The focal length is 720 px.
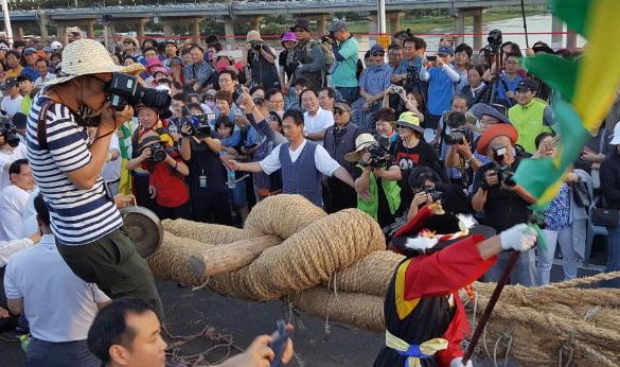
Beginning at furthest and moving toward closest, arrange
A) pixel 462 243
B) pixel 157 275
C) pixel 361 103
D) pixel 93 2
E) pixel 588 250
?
pixel 93 2
pixel 361 103
pixel 588 250
pixel 157 275
pixel 462 243

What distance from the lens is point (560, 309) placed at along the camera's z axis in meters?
3.71

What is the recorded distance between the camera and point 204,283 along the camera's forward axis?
186 inches

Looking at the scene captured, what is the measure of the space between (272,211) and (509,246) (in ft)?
7.76

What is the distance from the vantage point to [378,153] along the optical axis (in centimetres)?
580

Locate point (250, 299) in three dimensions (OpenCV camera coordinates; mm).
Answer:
(-385, 759, 4715)

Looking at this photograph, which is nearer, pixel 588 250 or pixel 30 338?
pixel 30 338

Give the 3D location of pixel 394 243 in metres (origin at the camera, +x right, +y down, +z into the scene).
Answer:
(0.40, 0.29, 3.39)

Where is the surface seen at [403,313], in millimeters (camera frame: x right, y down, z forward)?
(428, 595, 3259)

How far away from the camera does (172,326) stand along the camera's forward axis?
610 centimetres

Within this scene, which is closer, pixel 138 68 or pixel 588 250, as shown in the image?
pixel 138 68

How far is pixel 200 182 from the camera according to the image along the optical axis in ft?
23.3

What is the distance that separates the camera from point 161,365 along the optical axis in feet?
8.08

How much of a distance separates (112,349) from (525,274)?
3909 mm

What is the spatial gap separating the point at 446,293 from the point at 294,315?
2333 millimetres

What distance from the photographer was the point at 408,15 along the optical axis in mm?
29733

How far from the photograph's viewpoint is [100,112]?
11.7 feet

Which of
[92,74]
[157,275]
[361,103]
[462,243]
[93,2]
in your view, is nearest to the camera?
[462,243]

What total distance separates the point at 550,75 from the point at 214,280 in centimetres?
342

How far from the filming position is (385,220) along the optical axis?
626 centimetres

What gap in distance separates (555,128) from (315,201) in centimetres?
475

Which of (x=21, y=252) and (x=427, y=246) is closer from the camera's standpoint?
(x=427, y=246)

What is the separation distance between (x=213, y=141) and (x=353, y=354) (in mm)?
2682
